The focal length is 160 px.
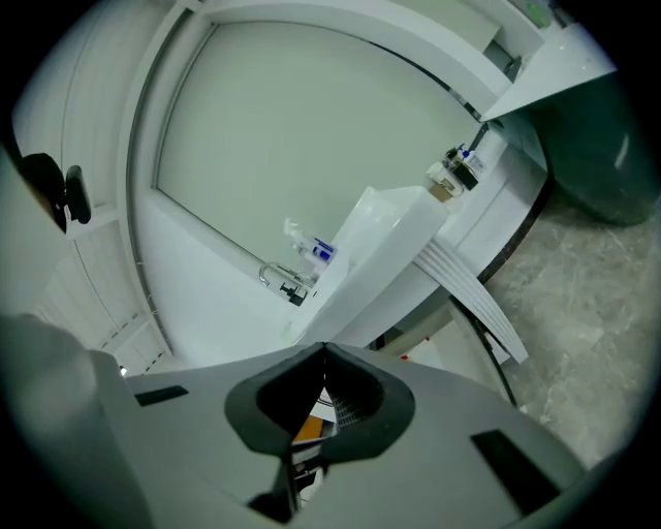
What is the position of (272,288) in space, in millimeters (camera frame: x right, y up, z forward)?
(-352, -142, 933)

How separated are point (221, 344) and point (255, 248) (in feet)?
3.486

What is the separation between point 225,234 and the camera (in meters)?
1.002

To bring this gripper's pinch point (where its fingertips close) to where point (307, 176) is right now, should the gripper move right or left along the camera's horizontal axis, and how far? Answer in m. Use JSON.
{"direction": "left", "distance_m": 0.108}

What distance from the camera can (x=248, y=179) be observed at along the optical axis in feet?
2.641

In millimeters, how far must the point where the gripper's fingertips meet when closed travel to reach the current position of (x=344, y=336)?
224

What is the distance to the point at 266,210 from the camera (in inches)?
34.59

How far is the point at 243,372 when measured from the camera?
0.201 feet

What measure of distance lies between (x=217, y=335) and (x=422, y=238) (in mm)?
1704

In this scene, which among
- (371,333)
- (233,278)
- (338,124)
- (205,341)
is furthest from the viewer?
(205,341)

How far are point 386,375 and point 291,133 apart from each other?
98.7 centimetres

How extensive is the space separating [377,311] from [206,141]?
135.2 cm

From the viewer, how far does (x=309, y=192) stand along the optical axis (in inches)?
31.58

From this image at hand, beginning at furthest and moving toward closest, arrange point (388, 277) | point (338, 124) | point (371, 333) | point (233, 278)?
1. point (233, 278)
2. point (338, 124)
3. point (371, 333)
4. point (388, 277)

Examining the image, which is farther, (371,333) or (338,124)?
(338,124)

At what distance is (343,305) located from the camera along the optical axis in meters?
0.228

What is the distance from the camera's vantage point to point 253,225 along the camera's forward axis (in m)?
0.939

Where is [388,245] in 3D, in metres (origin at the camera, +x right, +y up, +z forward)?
(0.071, 0.024, 0.177)

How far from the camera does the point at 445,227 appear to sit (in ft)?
1.988

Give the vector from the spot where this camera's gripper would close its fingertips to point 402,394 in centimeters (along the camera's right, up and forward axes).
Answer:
(3.6, 0.2, -5.8)

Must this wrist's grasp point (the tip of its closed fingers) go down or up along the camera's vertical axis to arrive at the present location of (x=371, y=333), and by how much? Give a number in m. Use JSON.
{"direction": "down", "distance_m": 0.083}

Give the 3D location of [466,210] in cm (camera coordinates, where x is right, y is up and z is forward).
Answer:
(60.6, 24.6, 53.5)

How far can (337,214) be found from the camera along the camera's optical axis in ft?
2.740

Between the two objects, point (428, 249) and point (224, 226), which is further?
point (224, 226)

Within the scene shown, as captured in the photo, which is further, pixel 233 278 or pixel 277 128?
pixel 233 278

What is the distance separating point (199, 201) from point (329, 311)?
4.254ft

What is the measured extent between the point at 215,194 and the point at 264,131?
0.535 meters
